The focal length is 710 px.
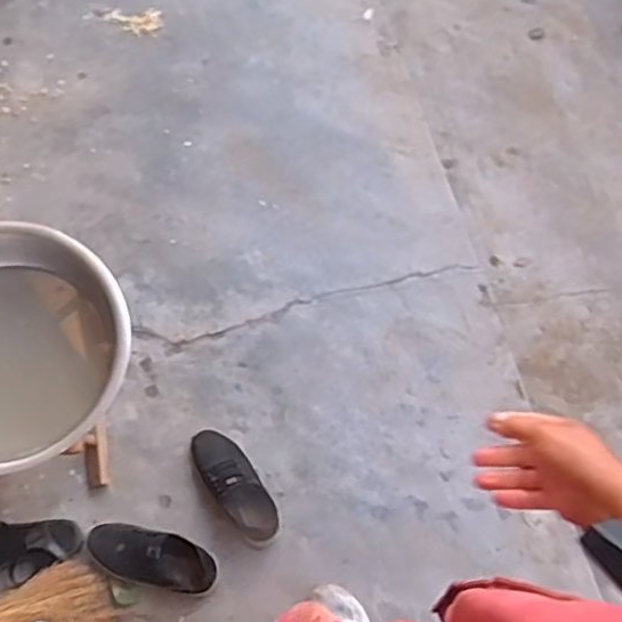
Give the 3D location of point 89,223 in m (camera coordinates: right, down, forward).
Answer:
(-0.489, -0.190, 1.576)

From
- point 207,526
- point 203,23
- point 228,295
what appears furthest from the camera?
point 203,23

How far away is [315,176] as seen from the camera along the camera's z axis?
171.2cm

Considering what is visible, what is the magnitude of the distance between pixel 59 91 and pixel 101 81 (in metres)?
0.100

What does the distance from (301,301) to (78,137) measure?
2.136 ft

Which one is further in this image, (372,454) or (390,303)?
(390,303)

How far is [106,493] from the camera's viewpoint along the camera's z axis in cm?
133.8

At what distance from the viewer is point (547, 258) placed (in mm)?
1934

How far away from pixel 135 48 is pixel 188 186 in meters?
0.410

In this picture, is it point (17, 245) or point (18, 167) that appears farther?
point (18, 167)

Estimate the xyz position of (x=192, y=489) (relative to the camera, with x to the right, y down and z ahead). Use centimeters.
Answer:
(-23.7, 35.5, 137.7)

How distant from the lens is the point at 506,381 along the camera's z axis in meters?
1.535

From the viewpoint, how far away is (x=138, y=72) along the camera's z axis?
1.770 m

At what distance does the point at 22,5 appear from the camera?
1817 millimetres

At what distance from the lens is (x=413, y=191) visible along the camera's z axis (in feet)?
5.571

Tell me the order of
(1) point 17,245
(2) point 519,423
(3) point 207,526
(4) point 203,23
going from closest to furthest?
1. (2) point 519,423
2. (1) point 17,245
3. (3) point 207,526
4. (4) point 203,23

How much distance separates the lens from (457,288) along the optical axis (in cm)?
161.1

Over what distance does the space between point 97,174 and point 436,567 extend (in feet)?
3.685

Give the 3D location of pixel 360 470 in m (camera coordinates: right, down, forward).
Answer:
(0.098, 0.325, 1.427)

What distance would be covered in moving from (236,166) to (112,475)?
77.0 cm

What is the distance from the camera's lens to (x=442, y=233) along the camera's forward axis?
1.684 metres

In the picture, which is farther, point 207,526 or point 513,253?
point 513,253

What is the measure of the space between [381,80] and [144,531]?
1209 millimetres
